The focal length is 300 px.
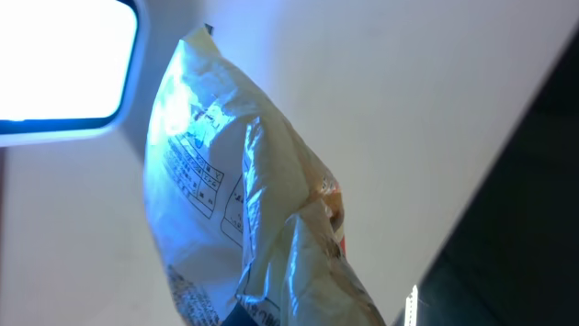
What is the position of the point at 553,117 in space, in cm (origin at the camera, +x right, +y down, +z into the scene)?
(22.6, -3.9, 25.3)

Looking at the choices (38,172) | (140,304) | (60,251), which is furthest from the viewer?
(140,304)

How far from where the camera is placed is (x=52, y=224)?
25.0cm

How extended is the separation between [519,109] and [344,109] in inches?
5.91

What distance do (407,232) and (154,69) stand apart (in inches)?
9.87

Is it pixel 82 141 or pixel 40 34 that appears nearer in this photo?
pixel 40 34

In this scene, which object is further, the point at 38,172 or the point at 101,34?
the point at 38,172

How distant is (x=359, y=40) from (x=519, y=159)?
181 millimetres

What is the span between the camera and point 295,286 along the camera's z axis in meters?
0.068

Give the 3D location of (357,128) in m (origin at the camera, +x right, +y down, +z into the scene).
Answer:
(0.054, -0.028, 0.238)

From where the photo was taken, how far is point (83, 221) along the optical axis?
251 mm

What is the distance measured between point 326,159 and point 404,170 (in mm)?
68

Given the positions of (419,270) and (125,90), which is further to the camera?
(419,270)

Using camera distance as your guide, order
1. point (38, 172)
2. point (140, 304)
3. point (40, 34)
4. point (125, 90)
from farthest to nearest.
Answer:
point (140, 304) → point (38, 172) → point (125, 90) → point (40, 34)

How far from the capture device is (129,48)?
171 mm

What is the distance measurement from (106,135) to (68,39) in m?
0.106

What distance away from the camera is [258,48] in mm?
215

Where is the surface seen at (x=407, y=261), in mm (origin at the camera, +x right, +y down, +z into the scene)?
(113, 94, 284)

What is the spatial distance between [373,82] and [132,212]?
0.223 m

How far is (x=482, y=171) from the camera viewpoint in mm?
262

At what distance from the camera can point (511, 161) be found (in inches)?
10.31

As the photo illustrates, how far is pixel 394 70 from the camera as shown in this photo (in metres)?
0.225

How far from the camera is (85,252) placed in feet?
0.853
